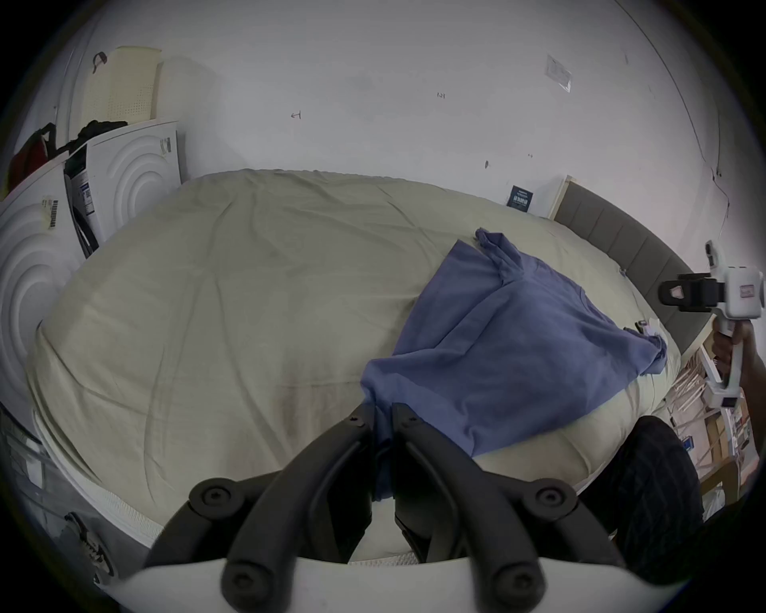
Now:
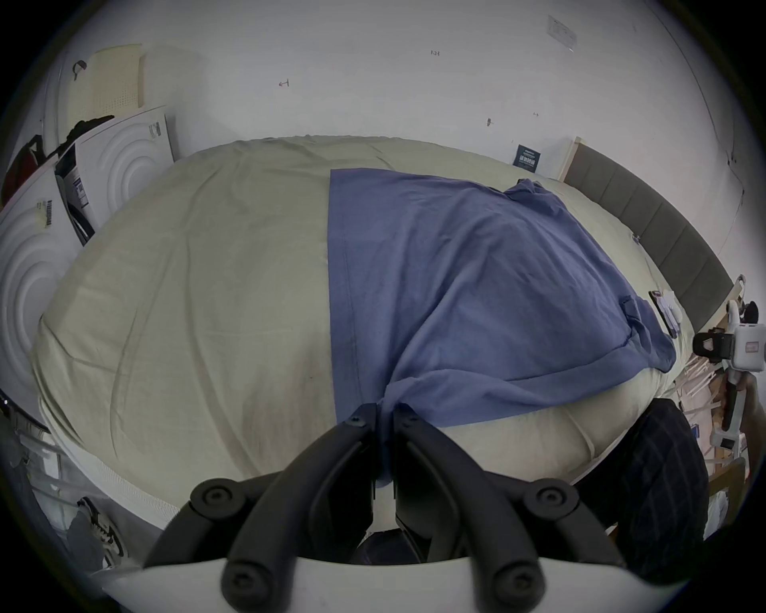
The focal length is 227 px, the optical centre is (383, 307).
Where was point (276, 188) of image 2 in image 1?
[300, 231]
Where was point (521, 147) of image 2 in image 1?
[515, 188]
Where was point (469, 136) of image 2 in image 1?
[468, 178]
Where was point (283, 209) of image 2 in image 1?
[313, 257]
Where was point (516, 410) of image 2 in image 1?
[527, 438]
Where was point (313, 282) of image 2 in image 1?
[357, 336]
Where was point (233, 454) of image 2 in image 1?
hidden
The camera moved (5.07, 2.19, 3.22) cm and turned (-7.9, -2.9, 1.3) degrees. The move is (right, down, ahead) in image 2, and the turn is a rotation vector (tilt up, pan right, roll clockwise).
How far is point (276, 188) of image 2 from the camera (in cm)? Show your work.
Match in image 1: (300, 231)
Lens distortion: too large to triangulate
Depth ~ 33.0 cm
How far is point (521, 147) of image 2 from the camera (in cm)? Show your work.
Match in image 1: (515, 188)
Lens distortion: too large to triangulate
Depth ~ 89.8 cm
